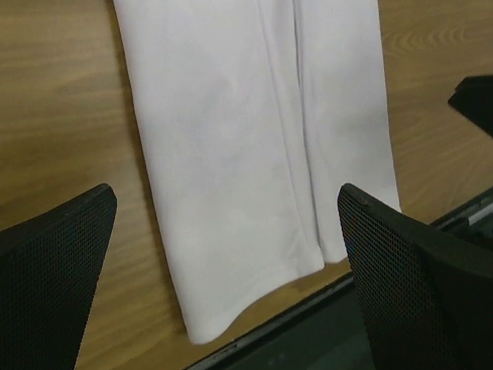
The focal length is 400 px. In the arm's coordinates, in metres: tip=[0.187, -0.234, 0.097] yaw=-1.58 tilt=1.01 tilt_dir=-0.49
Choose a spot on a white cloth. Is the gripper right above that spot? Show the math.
White cloth: at (236, 105)
Spot straight below the gripper: (134, 175)
Error right in the picture ≈ 0.066 m
Error up in the picture ≈ 0.042 m
Picture right, in the arm's axes = (cos(yaw), sin(yaw)) = (cos(-1.58), sin(-1.58)) = (-0.009, -1.000)
Picture up, in the arm's axes = (-sin(yaw), cos(yaw)) = (1.000, -0.009)
Move = error right * picture right + error up * picture up = 0.066 * (-0.009, -1.000) + 0.042 * (1.000, -0.009) = (0.041, -0.066) m
Target = tip + move = (0.187, -0.234) + (0.041, -0.066) = (0.228, -0.300) m
Length of the move = sqrt(0.041^2 + (-0.066)^2) = 0.078 m
Lined up (within 0.02 m)? 0.078 >= 0.02, so no
